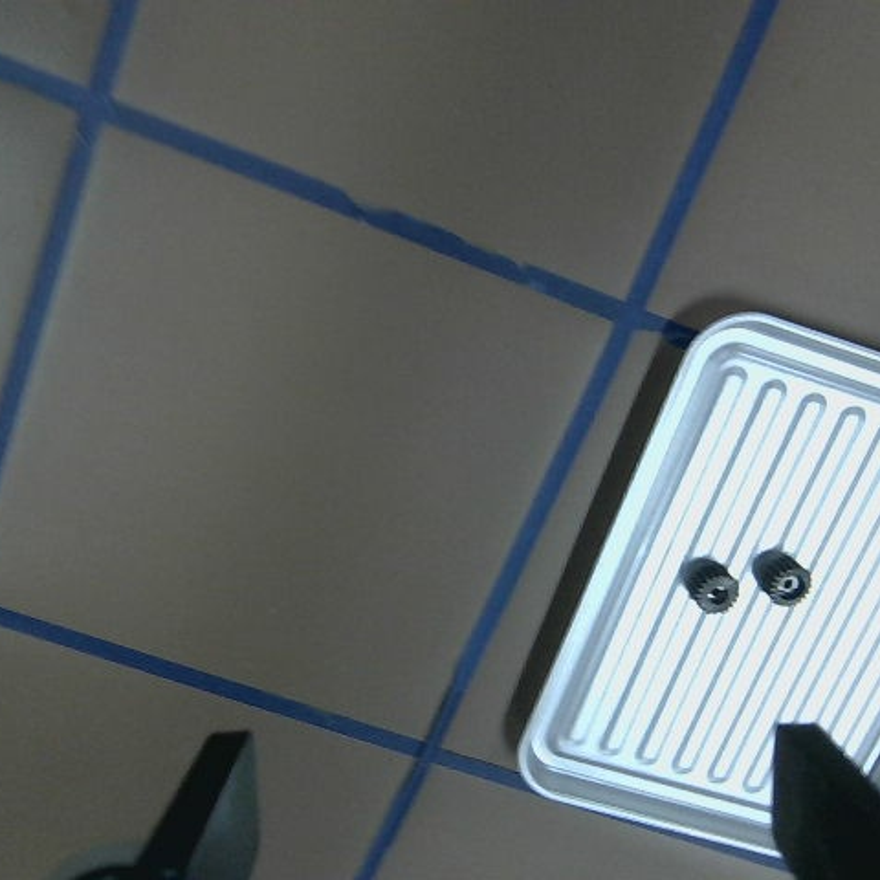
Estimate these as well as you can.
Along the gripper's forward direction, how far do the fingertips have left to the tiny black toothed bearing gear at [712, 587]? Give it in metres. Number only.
0.235
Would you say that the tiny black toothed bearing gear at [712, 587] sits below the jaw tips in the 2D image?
no
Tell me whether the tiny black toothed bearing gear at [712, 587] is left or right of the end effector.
right
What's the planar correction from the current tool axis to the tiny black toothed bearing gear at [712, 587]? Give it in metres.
right by 0.112, then down by 0.037
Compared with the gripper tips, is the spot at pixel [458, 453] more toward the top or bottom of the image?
top
